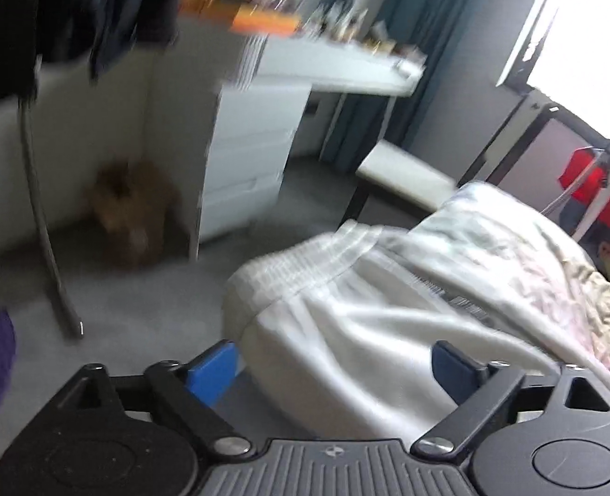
Input: Find the white drawer desk. Give the pixel, then the depth in m. If something is missing from the image, reply 'none'.
Output: (258,142), 1.067m
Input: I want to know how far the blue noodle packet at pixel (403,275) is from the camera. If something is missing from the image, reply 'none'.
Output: none
